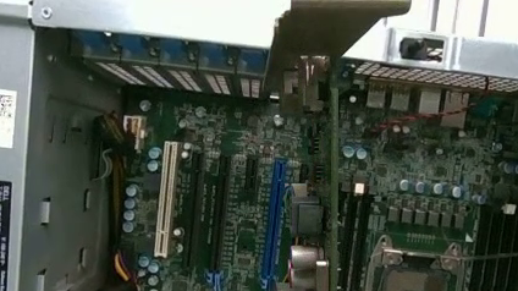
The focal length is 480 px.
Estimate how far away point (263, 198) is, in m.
0.367
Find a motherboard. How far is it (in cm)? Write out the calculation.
Pixel: (227, 208)
Opposite edges: (121, 237), (482, 228)
Span in the image = √((482 - 121)² + (237 - 228)²) = 361 px
Physical span ≈ 27.9 cm
Depth = focal length · physical span / span in the image = 480 · 27.9 / 361 = 37.1 cm
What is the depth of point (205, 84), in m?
0.313
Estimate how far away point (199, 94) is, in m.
0.360
